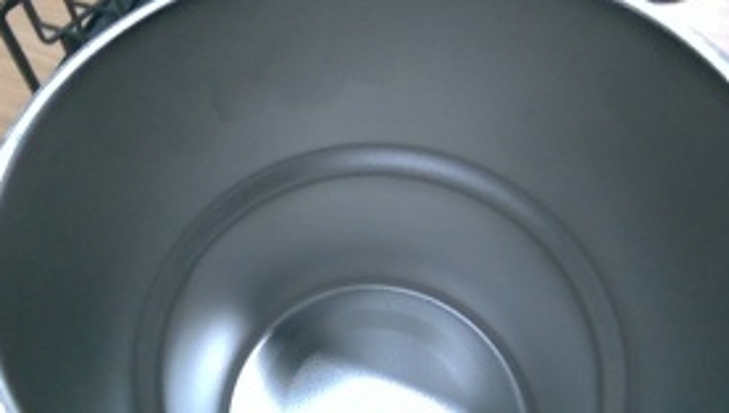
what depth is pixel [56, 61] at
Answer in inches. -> 11.7 in
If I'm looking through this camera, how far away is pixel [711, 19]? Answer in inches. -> 12.1 in
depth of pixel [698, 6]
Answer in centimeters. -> 31.4 cm
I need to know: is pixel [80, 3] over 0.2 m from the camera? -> yes
